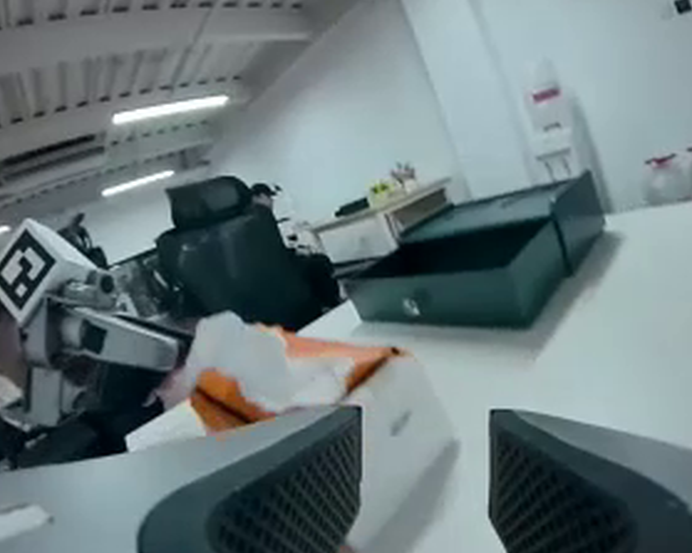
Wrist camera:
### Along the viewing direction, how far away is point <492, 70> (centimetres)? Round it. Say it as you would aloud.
Two hundred twenty centimetres

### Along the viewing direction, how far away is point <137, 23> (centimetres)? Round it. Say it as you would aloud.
Two hundred fifty-nine centimetres

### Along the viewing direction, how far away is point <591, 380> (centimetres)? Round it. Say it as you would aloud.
Nineteen centimetres

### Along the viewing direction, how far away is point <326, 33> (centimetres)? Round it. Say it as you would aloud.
Three hundred twenty-eight centimetres

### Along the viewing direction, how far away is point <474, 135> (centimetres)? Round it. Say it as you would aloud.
Two hundred fifty centimetres

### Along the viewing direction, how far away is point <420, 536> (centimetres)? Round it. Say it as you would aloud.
Fifteen centimetres

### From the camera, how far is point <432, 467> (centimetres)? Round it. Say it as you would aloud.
Nineteen centimetres

